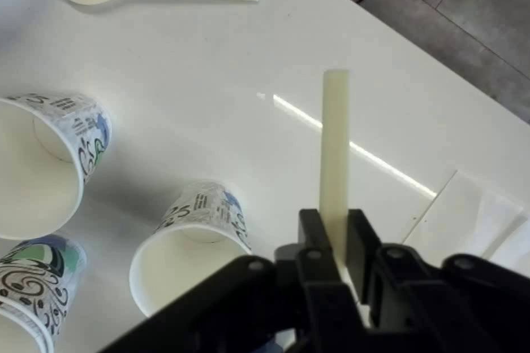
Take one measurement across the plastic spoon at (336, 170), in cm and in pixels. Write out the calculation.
Real span ≈ 1.1 cm
Endpoints: (320, 170), (348, 171)
Span in the image = √((348 − 320)² + (171 − 170)²) = 28 px
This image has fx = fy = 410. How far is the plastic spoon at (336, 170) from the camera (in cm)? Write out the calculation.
Distance from the camera = focal length × real span ÷ span in the image = 410 × 1.1 ÷ 28 = 16.1 cm
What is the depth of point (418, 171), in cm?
37.4
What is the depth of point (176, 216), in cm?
28.5
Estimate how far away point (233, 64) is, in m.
0.34
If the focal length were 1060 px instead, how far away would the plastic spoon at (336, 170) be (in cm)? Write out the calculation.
Distance from the camera = focal length × real span ÷ span in the image = 1060 × 1.1 ÷ 28 = 41.6 cm
